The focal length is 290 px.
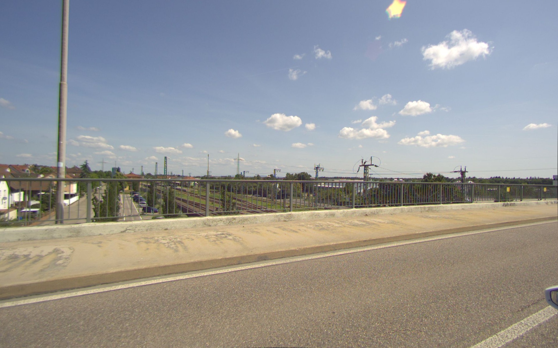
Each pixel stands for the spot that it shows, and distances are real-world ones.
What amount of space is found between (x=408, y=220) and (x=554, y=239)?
3292 millimetres

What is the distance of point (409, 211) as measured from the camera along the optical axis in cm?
1044

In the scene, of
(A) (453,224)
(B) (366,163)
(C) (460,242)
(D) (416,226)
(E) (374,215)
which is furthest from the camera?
(B) (366,163)

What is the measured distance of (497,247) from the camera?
6118 mm

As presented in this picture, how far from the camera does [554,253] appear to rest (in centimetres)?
572

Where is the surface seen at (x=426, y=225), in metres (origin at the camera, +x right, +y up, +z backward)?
(3.98, -1.30, -7.83)

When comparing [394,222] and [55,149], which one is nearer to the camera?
[55,149]

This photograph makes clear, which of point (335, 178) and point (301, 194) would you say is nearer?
point (301, 194)

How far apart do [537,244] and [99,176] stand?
9.89m

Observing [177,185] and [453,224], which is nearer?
[177,185]

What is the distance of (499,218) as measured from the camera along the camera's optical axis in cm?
943

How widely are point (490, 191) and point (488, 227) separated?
7397 mm

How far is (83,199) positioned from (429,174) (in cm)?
8096

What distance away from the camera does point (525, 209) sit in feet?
39.9

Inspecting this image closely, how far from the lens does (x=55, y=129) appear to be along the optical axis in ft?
19.4

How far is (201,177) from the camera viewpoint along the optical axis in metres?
7.13

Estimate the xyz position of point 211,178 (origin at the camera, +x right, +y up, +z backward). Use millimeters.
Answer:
(-1778, -58, -7315)

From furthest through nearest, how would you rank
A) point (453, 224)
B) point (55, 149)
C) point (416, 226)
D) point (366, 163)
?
point (366, 163) → point (453, 224) → point (416, 226) → point (55, 149)

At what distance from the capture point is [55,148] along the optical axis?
5.95 meters

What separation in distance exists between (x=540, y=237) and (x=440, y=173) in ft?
245

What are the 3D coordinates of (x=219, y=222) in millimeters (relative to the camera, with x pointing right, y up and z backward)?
(-1550, -1140, -7226)

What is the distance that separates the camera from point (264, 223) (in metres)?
7.53

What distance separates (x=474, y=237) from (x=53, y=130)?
9786 mm
